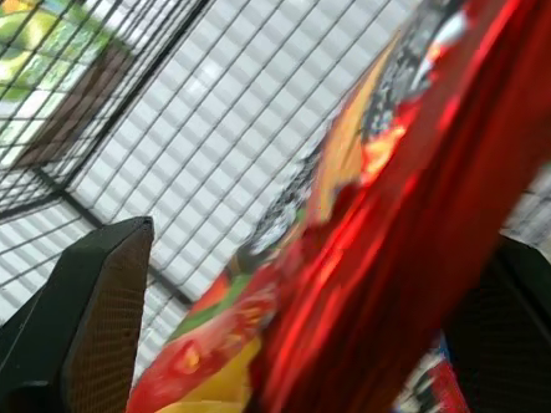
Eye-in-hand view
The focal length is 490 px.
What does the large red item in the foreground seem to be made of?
It seems to be made of shiny plastic or foil, like a snack wrapper.
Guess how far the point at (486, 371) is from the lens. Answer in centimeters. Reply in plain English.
About 8.4 centimeters from the camera.
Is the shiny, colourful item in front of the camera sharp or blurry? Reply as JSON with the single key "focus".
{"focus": "blurry"}
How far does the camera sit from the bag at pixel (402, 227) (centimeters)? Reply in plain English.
Looks like 6.4 centimeters.
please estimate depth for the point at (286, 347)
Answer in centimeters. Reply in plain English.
The point at (286, 347) sits about 7.1 centimeters away.
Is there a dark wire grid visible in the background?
Yes, dark wires form a grid across the background.
